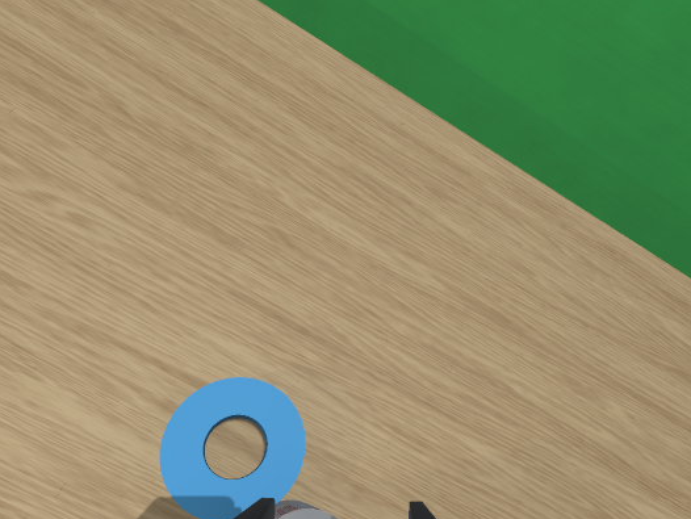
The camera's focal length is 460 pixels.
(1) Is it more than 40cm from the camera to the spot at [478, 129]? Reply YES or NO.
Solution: YES
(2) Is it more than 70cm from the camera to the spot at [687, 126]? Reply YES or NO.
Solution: NO
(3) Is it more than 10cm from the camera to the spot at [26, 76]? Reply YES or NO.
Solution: YES
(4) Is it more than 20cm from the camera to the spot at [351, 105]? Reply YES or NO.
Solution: YES
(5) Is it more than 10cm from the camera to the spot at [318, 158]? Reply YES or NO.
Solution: YES
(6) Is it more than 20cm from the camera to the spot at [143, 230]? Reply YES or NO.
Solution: YES
